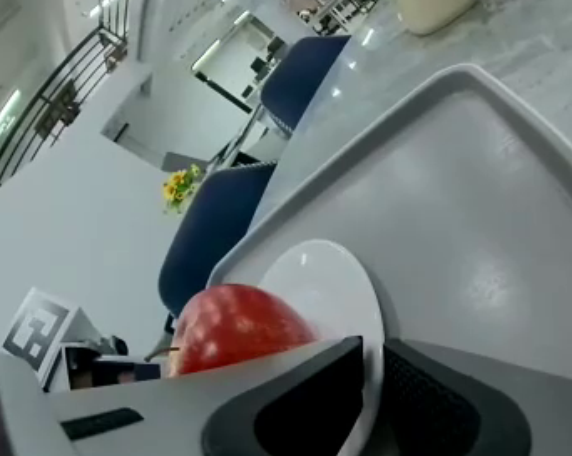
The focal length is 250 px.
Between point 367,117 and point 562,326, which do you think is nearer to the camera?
point 562,326

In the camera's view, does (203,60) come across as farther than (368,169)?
Yes

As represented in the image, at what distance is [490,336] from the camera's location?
0.240ft

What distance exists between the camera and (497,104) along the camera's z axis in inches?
3.71

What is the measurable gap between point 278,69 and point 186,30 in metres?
5.221

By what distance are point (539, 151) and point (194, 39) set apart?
6065 mm

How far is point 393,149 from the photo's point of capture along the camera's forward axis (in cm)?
16.8

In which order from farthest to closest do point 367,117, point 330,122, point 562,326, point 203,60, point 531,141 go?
point 203,60 > point 330,122 > point 367,117 > point 531,141 > point 562,326

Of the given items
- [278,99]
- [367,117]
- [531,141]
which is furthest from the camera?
[278,99]

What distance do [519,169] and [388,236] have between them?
0.082m

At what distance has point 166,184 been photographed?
3.694ft

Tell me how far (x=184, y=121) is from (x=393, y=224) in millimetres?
5535

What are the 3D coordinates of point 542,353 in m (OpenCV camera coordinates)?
(0.085, 0.048, 0.053)

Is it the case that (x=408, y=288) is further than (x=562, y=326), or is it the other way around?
(x=408, y=288)

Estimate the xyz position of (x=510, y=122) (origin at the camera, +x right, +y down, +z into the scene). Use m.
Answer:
(0.110, -0.056, 0.088)

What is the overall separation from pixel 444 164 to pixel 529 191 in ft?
0.180

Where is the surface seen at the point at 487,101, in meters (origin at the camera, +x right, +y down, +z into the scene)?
(0.112, -0.076, 0.105)

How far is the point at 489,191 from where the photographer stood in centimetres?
9.3

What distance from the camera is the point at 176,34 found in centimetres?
391.8

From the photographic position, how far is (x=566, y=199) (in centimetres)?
5.9

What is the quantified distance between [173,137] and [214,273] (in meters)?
5.085

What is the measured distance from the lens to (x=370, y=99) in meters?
0.270

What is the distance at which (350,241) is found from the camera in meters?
0.171
